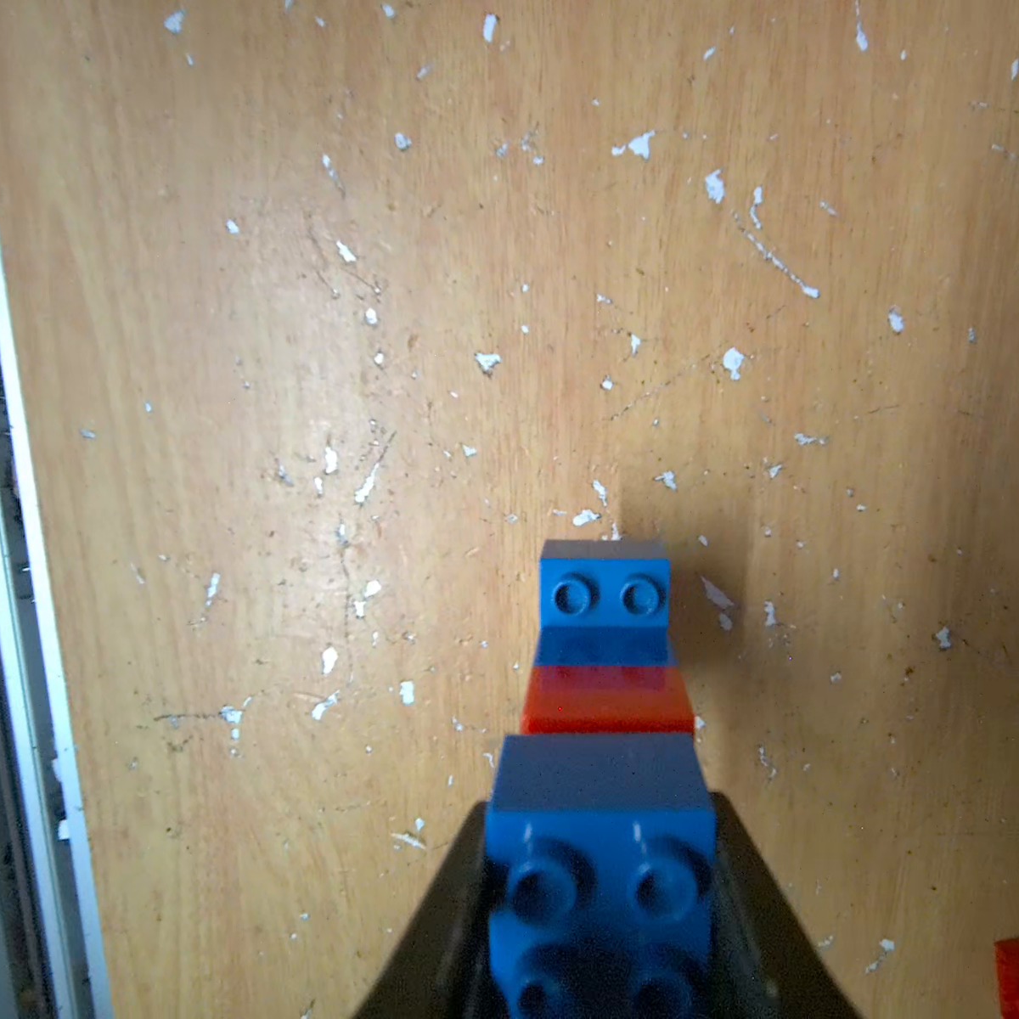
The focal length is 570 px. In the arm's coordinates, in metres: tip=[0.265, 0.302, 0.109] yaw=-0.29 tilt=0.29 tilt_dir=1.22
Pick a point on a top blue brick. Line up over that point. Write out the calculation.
Top blue brick: pixel (607, 582)
Where the gripper would land: (584, 830)
Error right in the image ≈ 0.006 m
Error up in the image ≈ 0.027 m
Image right, in the arm's axes = (cos(yaw), sin(yaw)) = (cos(-0.29), sin(-0.29)) = (0.958, -0.286)
Image up, in the arm's axes = (-sin(yaw), cos(yaw)) = (0.286, 0.958)
Move = error right × image right + error up × image up = 0.006 × (0.958, -0.286) + 0.027 × (0.286, 0.958) = (0.013, 0.024) m
Goal = tip + move = (0.265, 0.302) + (0.013, 0.024) = (0.278, 0.326) m
Length of the move = √(0.013² + 0.024²) = 0.027 m
Already lined up (within 0.02 m)? 0.027 ≥ 0.02, so no
